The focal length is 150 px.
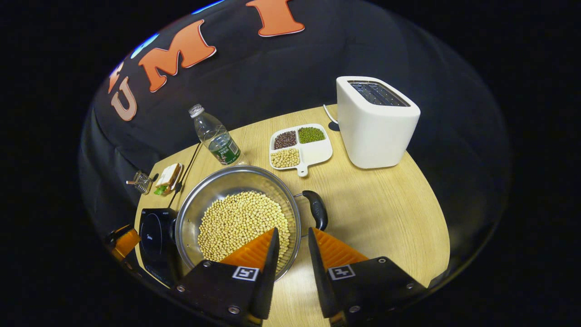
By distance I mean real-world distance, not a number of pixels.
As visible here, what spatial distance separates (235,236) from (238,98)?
1.747 feet

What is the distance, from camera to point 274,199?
283 mm

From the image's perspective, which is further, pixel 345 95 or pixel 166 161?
pixel 166 161

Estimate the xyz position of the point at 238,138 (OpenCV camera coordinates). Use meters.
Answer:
(-0.171, -0.153, 0.484)

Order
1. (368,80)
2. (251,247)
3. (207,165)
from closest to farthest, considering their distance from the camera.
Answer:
(251,247) → (368,80) → (207,165)

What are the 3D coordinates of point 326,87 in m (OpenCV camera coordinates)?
(0.148, -0.388, 0.464)

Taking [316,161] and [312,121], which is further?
[312,121]

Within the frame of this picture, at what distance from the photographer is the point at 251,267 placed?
0.079 metres

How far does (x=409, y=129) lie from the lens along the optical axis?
0.568 ft

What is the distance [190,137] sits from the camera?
1.844 feet

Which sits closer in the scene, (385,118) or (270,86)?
(385,118)

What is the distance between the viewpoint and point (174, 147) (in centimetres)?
57.5

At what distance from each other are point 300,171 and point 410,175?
24.7 cm

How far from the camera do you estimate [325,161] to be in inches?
12.90

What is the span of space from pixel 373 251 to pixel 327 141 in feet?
0.942

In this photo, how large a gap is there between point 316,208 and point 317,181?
8.3cm

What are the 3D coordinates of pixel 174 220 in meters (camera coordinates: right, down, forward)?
(-0.286, 0.124, 0.282)

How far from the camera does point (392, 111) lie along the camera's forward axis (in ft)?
0.513

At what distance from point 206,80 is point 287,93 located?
0.326 meters

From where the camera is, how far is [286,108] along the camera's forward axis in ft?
1.774

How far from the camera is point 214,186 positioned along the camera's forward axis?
29.8 centimetres

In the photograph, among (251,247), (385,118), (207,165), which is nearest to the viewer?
(251,247)

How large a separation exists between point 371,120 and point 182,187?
21.11 inches
